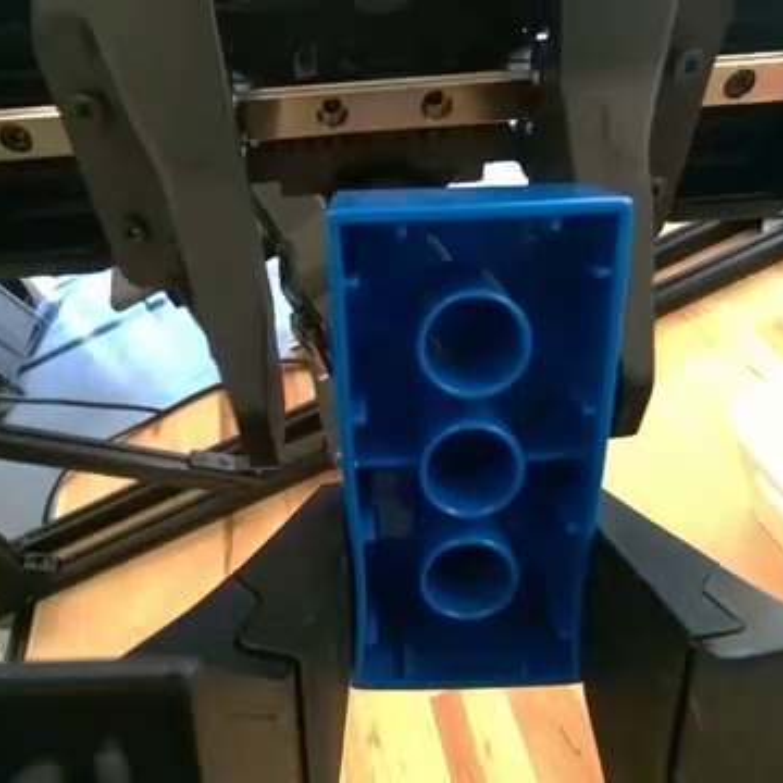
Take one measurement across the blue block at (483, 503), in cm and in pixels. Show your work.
Actual size ~ 6.5 cm
Opposite edges: (478, 193), (486, 687)
Size in the image = sqrt((486 - 478)**2 + (687 - 193)**2) = 494 px
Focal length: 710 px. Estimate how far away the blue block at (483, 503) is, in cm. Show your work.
Distance = focal length * actual size / size in the image = 710 * 6.5 / 494 = 9.3 cm
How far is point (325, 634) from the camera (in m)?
0.076
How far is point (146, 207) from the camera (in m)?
0.139
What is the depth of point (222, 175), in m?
0.115
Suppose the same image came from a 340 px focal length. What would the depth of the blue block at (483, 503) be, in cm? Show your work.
Distance = focal length * actual size / size in the image = 340 * 6.5 / 494 = 4.5 cm
